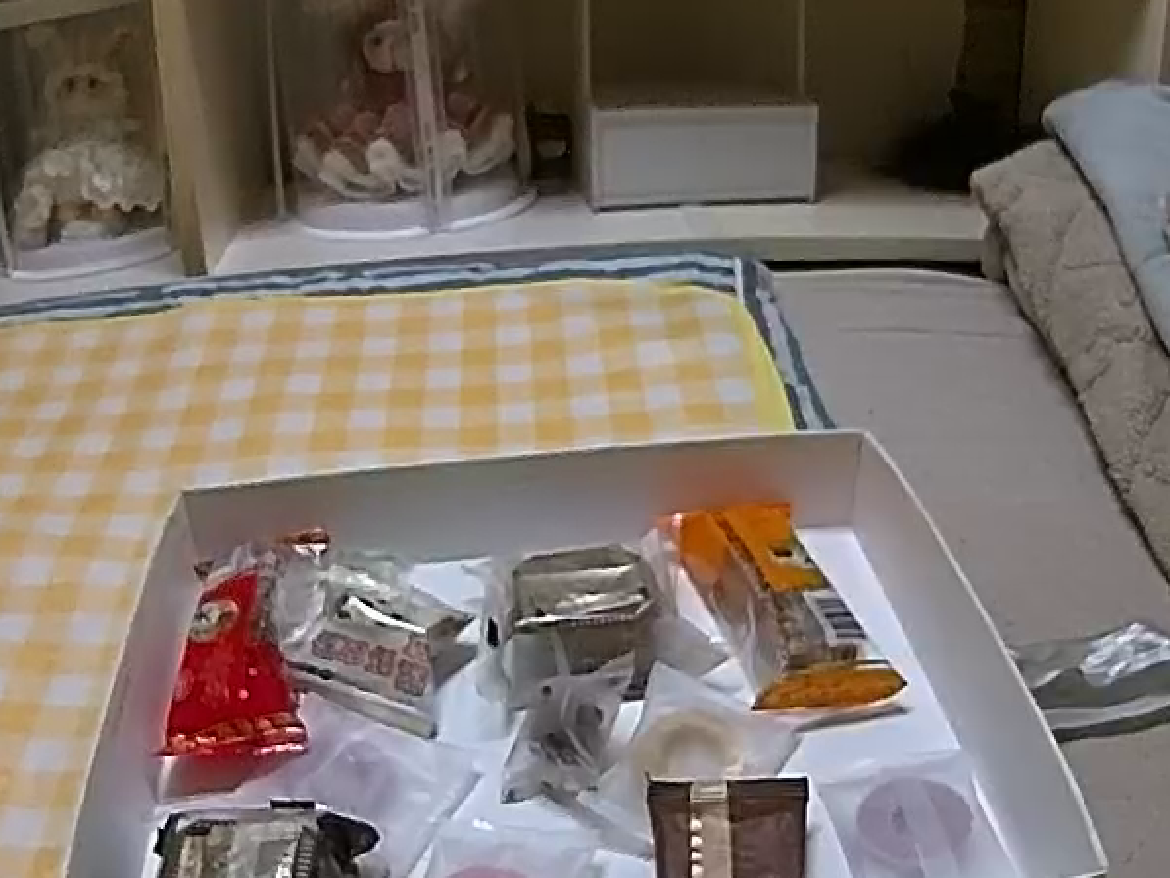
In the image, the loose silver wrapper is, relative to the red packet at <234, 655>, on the right.
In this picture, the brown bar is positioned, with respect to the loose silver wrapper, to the left.
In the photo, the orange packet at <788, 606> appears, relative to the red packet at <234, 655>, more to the right.
